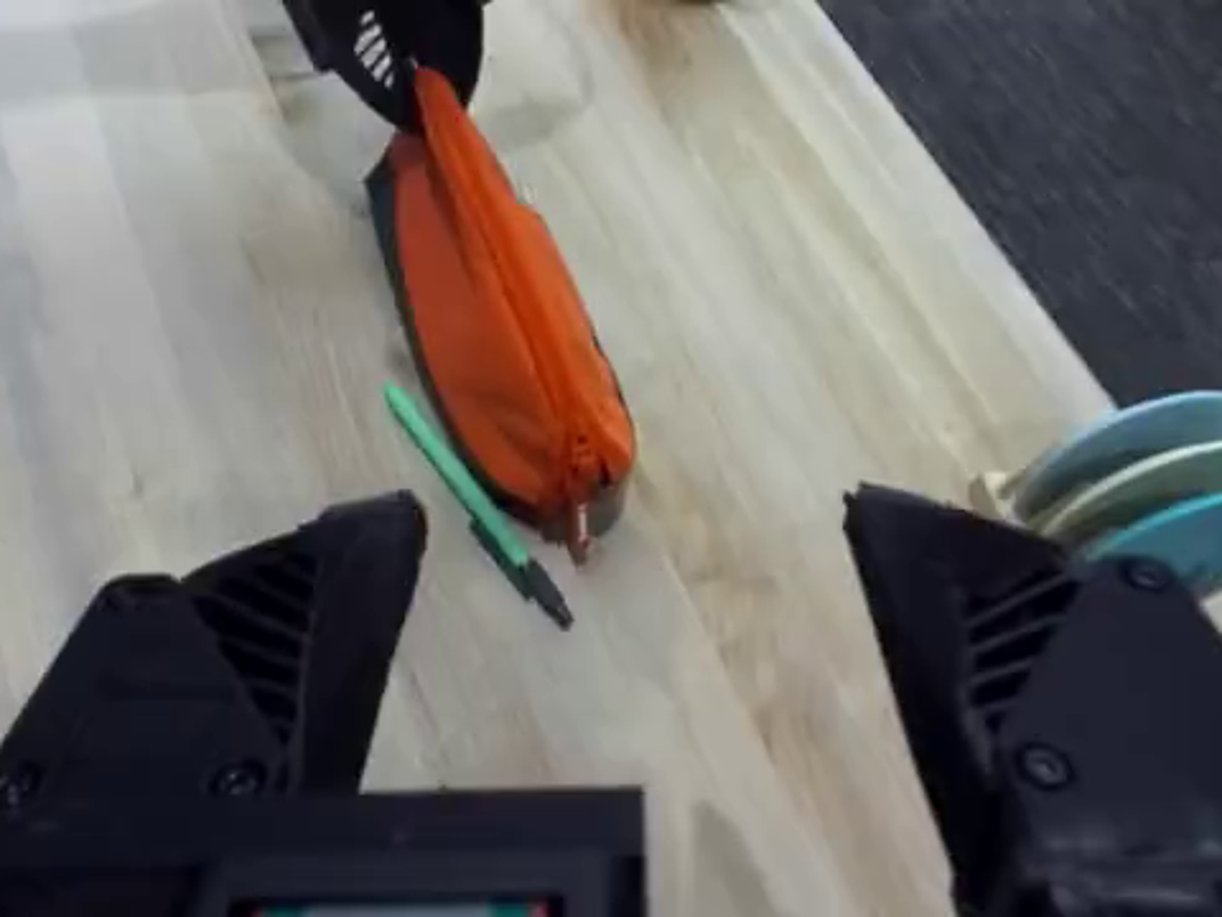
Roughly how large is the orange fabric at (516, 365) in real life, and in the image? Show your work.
Physical size ≈ 19.2 cm
Edge pixels: (420, 139), (576, 507)
Size in the image = √((576 - 420)² + (507 - 139)²) = 400 px
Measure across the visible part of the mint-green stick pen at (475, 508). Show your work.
Physical size ≈ 14.5 cm
Edge pixels: (385, 389), (567, 628)
Size in the image = √((567 - 385)² + (628 - 389)²) = 300 px
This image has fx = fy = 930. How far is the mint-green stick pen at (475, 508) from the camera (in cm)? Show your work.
Distance = focal length × physical size / size in the image = 930 × 14.5 / 300 = 45.0 cm
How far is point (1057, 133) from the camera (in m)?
2.208
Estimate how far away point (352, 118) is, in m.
0.536
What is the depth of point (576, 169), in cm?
56.0
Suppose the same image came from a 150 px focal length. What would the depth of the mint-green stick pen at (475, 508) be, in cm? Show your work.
Distance = focal length × physical size / size in the image = 150 × 14.5 / 300 = 7.2 cm
